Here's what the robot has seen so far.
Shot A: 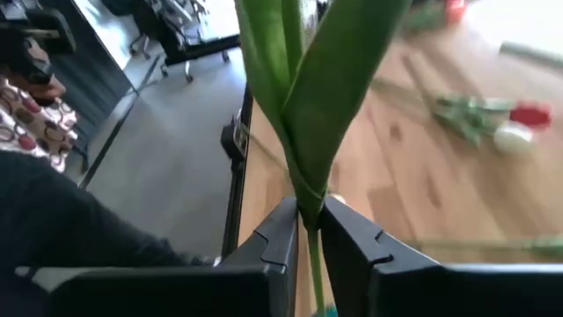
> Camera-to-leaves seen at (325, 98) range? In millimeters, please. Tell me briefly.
It's 77 mm away.
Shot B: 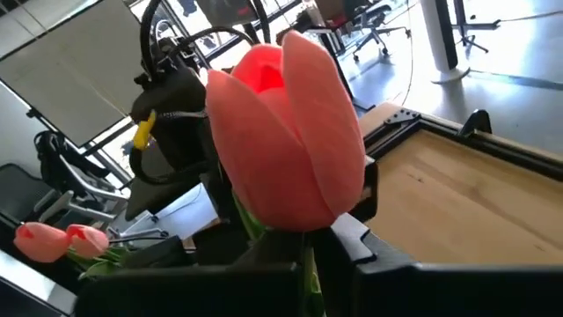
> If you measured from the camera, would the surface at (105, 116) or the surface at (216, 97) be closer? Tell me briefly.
It looks like the surface at (216, 97) is nearer.
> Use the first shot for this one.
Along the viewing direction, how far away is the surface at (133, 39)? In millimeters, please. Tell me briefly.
Depth: 3343 mm.
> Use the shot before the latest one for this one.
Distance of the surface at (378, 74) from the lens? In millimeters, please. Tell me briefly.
Approximately 570 mm.
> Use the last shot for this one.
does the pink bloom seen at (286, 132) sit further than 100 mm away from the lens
No
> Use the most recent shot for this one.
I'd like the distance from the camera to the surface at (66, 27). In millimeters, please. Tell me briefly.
Close to 2421 mm.
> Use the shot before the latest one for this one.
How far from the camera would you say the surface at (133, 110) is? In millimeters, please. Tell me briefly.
Estimated at 2574 mm.
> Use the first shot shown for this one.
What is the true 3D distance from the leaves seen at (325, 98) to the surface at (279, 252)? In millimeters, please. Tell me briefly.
They're about 41 mm apart.
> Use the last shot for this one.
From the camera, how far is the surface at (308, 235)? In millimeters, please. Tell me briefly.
77 mm or so.
